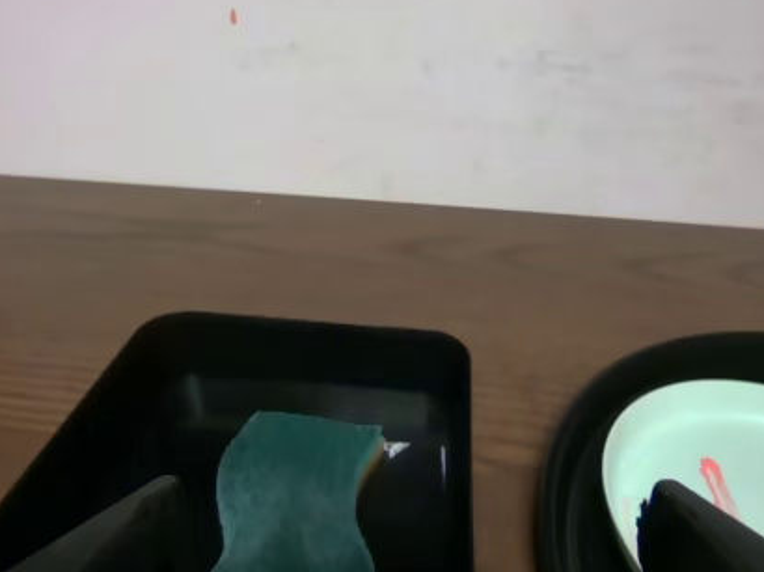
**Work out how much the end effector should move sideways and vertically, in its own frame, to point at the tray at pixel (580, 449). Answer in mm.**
Right: 86 mm and down: 140 mm

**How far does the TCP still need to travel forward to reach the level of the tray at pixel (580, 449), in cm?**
18.0 cm

